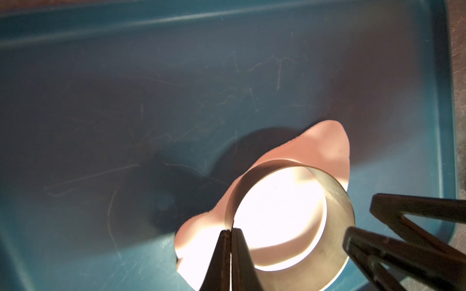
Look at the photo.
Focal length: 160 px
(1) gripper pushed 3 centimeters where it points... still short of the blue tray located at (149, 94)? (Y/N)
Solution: Y.
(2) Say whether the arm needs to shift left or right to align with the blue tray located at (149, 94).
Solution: Left.
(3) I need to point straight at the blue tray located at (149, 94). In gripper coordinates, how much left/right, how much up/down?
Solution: 5.1 centimeters to the left and 6.8 centimeters up.
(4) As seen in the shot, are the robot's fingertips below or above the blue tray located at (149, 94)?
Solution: Below.
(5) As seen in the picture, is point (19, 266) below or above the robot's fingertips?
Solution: Below.
